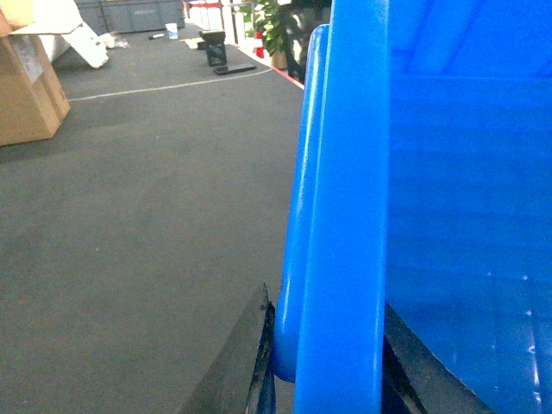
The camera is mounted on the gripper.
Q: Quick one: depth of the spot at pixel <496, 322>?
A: 0.213 m.
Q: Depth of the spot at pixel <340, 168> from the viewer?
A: 0.073 m.
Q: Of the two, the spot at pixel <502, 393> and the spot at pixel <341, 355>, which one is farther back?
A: The spot at pixel <502, 393>.
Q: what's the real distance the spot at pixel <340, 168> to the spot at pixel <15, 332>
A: 0.519 m.
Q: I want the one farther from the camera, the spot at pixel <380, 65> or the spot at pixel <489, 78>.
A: The spot at pixel <489, 78>.
